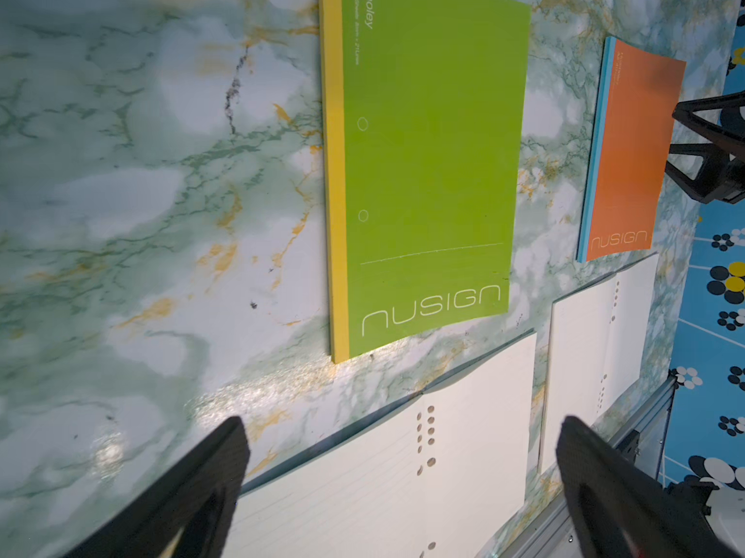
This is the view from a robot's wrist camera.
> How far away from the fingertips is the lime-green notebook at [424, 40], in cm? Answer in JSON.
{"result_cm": 19.4}
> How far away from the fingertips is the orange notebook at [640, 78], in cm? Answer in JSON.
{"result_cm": 44.3}
